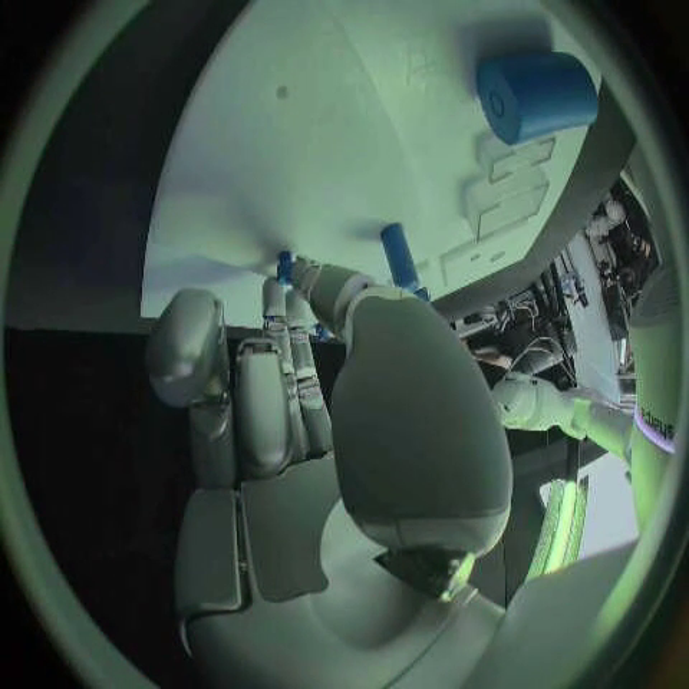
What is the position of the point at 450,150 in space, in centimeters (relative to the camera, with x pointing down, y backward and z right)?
(-9.1, -8.2, 6.5)

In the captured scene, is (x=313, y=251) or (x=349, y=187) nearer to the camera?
(x=349, y=187)

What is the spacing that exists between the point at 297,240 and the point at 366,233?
5.2 centimetres

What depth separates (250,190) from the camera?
0.268 feet

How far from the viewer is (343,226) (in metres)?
0.127

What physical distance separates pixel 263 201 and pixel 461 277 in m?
0.283

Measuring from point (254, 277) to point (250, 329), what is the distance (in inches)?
3.97

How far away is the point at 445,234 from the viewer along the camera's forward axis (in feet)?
0.524

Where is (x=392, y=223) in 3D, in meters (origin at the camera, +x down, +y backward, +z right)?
(-0.073, -0.134, 0.040)

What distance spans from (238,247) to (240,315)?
0.313ft

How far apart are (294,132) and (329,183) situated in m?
0.032

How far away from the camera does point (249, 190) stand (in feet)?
0.267

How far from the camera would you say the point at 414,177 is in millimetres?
99

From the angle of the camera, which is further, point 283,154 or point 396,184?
point 396,184

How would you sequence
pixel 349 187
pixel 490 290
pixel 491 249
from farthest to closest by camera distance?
pixel 490 290, pixel 491 249, pixel 349 187

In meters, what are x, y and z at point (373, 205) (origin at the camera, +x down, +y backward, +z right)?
(-0.072, -0.116, 0.022)

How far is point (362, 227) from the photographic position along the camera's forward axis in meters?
0.132

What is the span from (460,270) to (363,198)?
188 mm

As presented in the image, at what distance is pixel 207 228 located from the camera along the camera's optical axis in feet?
0.295

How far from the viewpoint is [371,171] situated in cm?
9.2

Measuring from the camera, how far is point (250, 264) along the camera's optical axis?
0.434 feet

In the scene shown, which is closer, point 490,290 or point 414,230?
point 414,230

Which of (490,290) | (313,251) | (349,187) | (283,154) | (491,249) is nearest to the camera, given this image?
(283,154)
